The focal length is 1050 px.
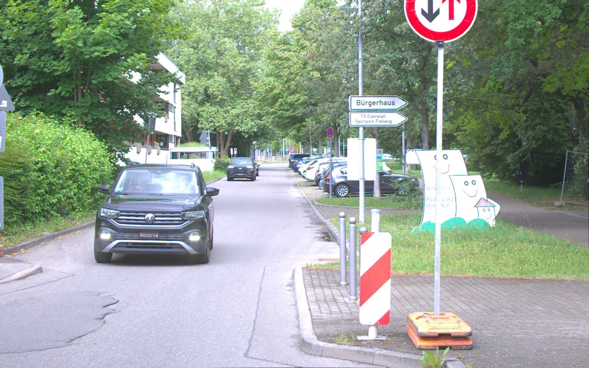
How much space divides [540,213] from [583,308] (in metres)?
22.4

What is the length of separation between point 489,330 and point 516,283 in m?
5.08

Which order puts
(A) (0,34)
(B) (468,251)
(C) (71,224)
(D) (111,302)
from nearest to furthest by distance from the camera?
(D) (111,302) < (B) (468,251) < (C) (71,224) < (A) (0,34)

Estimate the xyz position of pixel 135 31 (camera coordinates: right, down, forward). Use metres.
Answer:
(-4.50, -4.25, 30.14)

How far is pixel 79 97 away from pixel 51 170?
11.0 m

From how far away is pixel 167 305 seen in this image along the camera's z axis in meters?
11.6

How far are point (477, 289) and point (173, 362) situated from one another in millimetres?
6070

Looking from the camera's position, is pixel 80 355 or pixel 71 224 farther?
pixel 71 224

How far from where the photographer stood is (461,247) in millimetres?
18354

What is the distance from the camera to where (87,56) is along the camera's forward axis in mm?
29552

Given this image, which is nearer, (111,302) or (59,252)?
(111,302)

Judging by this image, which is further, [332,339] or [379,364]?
[332,339]

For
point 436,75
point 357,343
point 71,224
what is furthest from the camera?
point 436,75

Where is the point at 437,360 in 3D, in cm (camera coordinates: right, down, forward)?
(113, 139, 816)

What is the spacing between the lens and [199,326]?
10.1 metres

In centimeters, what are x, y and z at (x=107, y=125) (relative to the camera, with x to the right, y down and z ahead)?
(-579, -171, 3286)

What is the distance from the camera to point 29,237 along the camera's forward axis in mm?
18651

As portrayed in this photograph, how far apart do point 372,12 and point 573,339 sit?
17526 millimetres

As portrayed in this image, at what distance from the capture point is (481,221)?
21870 millimetres

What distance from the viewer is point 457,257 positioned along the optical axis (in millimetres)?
15899

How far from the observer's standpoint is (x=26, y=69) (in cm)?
3158

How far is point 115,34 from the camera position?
29867 mm

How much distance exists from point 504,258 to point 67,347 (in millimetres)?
9760
